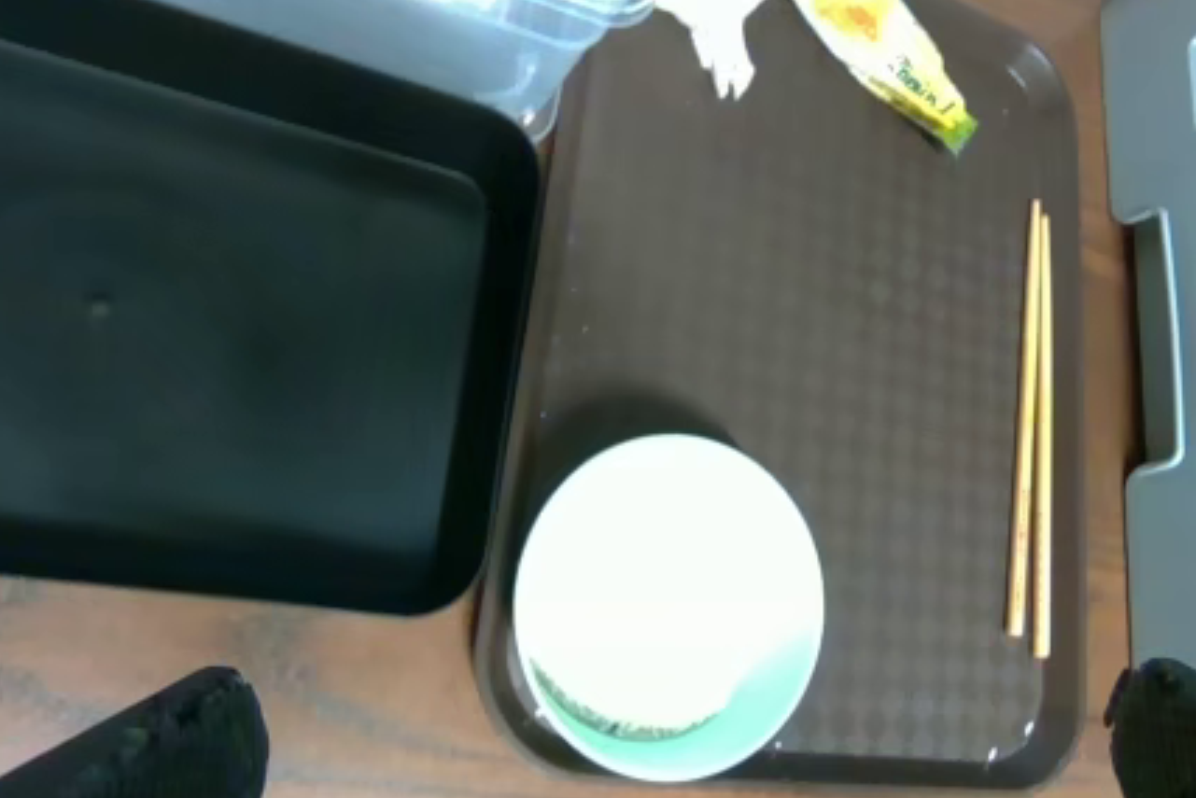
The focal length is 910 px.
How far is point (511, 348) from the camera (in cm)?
34.8
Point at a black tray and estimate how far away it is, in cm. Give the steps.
Location: (155, 236)
Edge pixels: (106, 581), (162, 10)
Apparent size = √((162 − 106)² + (581 − 10)²) = 574 px
Real size ≈ 18.9 cm
Distance = focal length × real size / apparent size = 910 × 18.9 / 574 = 30.0 cm
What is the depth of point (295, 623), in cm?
30.9
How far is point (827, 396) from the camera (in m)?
0.423
